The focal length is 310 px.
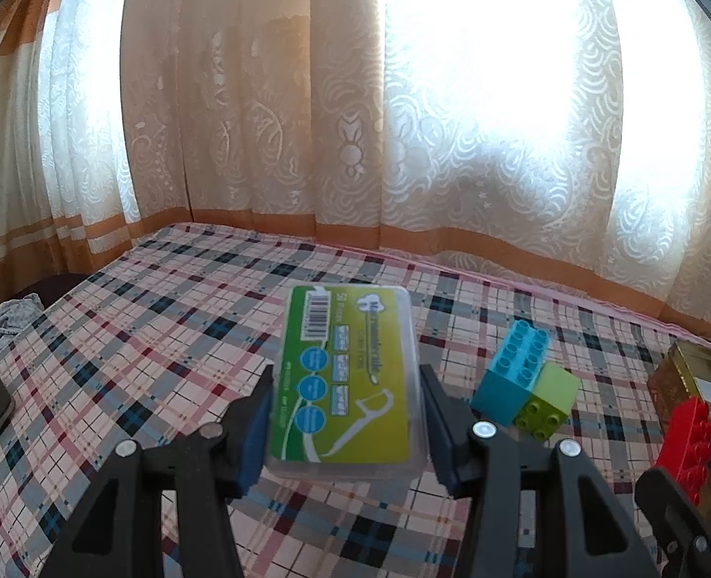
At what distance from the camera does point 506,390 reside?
15.7 centimetres

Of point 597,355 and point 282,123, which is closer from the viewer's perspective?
point 597,355

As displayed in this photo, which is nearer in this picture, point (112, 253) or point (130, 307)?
point (130, 307)

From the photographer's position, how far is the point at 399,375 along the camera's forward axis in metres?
0.100

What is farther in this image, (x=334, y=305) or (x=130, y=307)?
(x=130, y=307)

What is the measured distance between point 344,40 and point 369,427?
1.059 feet

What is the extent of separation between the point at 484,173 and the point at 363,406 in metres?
0.308

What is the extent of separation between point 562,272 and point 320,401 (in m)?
0.338

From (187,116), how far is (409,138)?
0.312m

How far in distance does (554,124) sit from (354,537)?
369mm

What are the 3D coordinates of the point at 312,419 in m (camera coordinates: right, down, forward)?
(-0.013, 0.041, 0.088)

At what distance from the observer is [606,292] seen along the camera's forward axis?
0.943 ft

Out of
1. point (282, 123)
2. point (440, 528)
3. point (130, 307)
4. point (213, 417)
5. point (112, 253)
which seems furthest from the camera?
point (112, 253)

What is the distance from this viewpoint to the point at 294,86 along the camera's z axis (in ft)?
0.938

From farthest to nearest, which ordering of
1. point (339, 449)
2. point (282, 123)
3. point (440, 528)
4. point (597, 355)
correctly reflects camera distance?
point (282, 123), point (597, 355), point (440, 528), point (339, 449)

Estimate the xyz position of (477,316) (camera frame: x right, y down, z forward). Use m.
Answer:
(0.113, 0.025, 0.265)

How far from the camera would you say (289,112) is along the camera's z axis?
0.307 meters

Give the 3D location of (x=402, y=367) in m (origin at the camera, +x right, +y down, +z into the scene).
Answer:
(0.016, 0.027, 0.102)

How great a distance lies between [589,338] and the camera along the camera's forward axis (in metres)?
0.239

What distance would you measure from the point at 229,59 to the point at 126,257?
30.8 cm

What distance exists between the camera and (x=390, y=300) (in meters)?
0.121

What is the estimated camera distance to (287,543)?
10.5cm

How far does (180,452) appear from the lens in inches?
2.42
